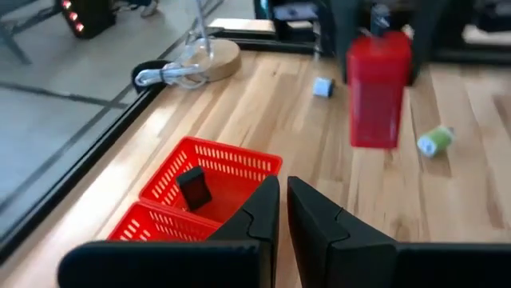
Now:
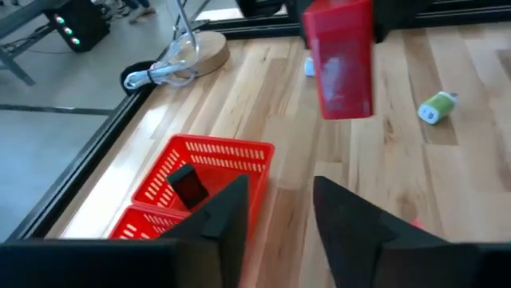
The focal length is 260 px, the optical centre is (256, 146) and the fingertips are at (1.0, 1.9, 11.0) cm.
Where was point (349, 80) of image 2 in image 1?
[382, 116]
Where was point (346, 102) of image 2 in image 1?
[374, 135]
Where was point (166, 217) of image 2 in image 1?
[170, 215]
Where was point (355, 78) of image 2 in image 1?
[388, 115]
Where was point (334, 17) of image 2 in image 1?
[377, 65]
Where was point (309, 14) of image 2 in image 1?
[354, 57]
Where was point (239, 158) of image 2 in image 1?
[245, 167]
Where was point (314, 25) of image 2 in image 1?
[358, 69]
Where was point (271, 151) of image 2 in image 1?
[279, 164]
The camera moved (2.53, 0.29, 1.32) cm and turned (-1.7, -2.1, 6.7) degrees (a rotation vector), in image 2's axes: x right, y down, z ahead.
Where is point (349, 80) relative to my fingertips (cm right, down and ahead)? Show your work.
Same point in image 1: (382, 116)
Lens distortion: small
With the camera's turn undone = (382, 116) rotated by (1.7, 2.1, -6.7) degrees = (390, 92)
Disparity in x = 390 - 349 = 41 px
Pixels from centre = 390 - 256 = 134 px
Depth = (focal length * move right - pixels from centre * move ahead) / disparity = (260 * 2.53 - 134 * 1.32) / 41 = (657.8 - 176.88) / 41 = 480.92 / 41 = 11.7 cm
Right of the camera = (x - centre x) * depth / focal length = (349 - 256) * 11.7 / 260 = 4.2 cm
Down from the camera = (y - centre y) * depth / focal length = (80 - 146) * 11.7 / 260 = -3.0 cm
From the fingertips = (right, down, depth) - fingertips = (4.2, -3.0, 11.7) - (1.0, 1.9, 11.0) = (3.2, -4.9, 0.7) cm
If I closed now, would that point be between the fingertips? no
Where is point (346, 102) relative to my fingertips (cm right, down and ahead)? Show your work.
Same point in image 1: (374, 135)
Lens distortion: small
With the camera's turn undone = (374, 135) rotated by (1.7, 2.1, -6.7) degrees = (383, 112)
Disparity in x = 383 - 346 = 37 px
Pixels from centre = 383 - 256 = 127 px
Depth = (focal length * move right - pixels from centre * move ahead) / disparity = (260 * 2.53 - 127 * 1.32) / 37 = (657.8 - 167.64) / 37 = 490.16 / 37 = 13.2 cm
Right of the camera = (x - centre x) * depth / focal length = (346 - 256) * 13.2 / 260 = 4.6 cm
Down from the camera = (y - centre y) * depth / focal length = (102 - 146) * 13.2 / 260 = -2.2 cm
From the fingertips = (right, down, depth) - fingertips = (4.6, -2.2, 13.2) - (1.0, 1.9, 11.0) = (3.6, -4.1, 2.2) cm
If I closed now, would that point be between the fingertips? no
